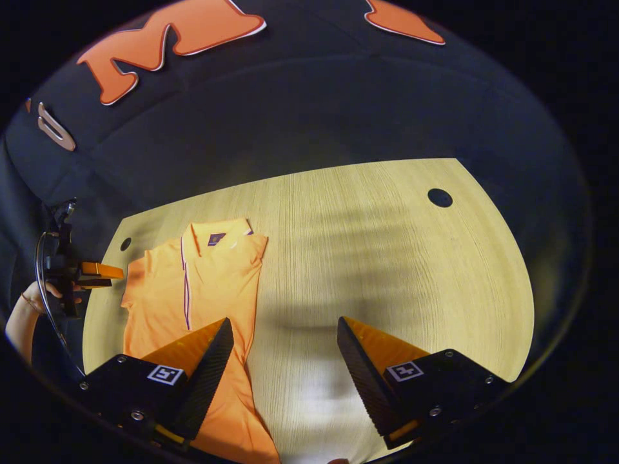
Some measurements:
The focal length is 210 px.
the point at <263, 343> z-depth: 25.7 centimeters.
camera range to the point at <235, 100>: 28.7 centimeters.
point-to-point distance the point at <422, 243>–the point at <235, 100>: 43.2 centimeters.
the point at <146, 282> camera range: 35.9 centimeters.
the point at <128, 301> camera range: 32.1 centimeters.
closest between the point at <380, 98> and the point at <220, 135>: The point at <380, 98>.
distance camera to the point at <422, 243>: 31.4 centimeters.
